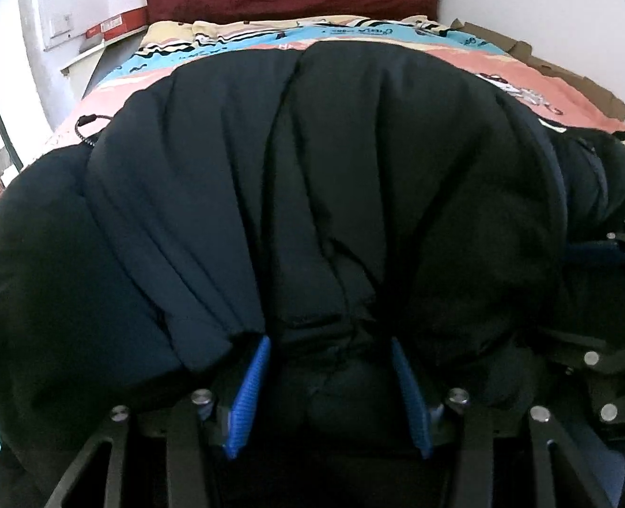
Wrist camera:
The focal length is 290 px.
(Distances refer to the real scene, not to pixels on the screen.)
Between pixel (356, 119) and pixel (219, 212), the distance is 2.7 inches.
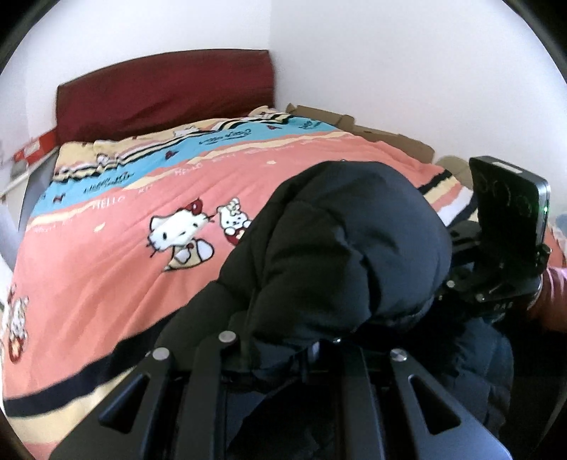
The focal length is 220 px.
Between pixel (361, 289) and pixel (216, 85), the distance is 57.4 inches.
